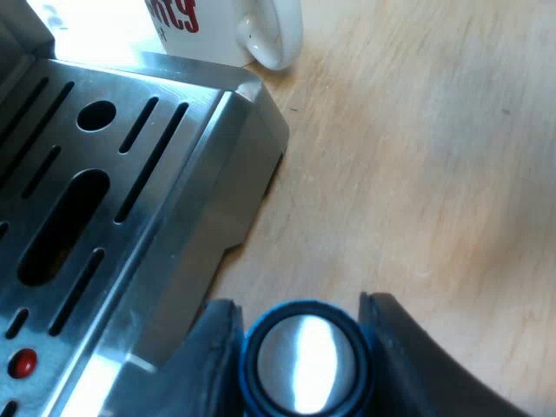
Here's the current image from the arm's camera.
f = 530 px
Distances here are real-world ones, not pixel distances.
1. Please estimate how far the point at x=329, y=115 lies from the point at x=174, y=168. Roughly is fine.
5 in
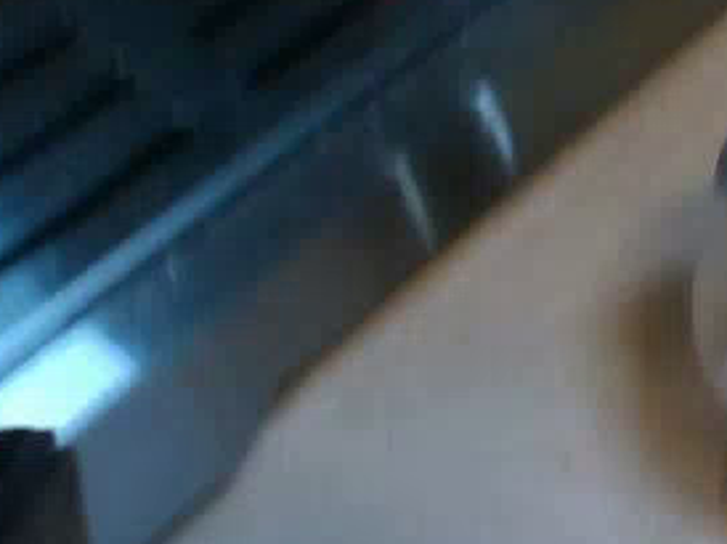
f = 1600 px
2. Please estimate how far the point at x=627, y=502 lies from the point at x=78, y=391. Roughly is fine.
4 in
